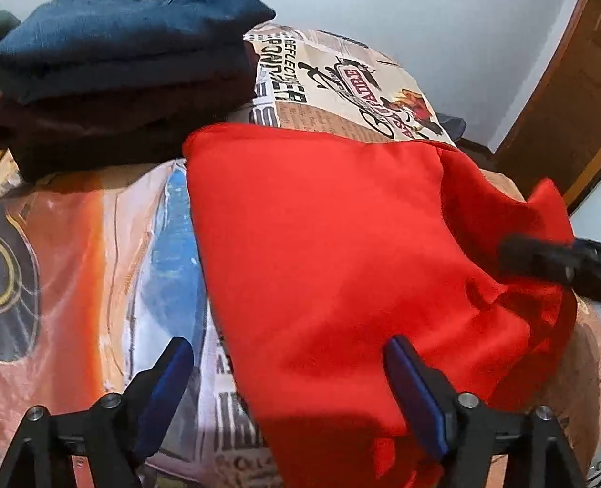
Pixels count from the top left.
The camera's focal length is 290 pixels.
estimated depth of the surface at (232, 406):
0.123 m
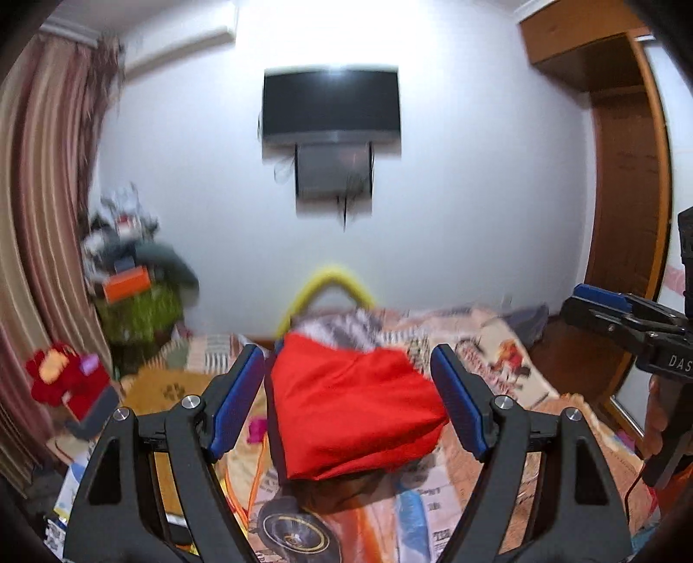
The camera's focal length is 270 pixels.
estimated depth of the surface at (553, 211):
1.466 m
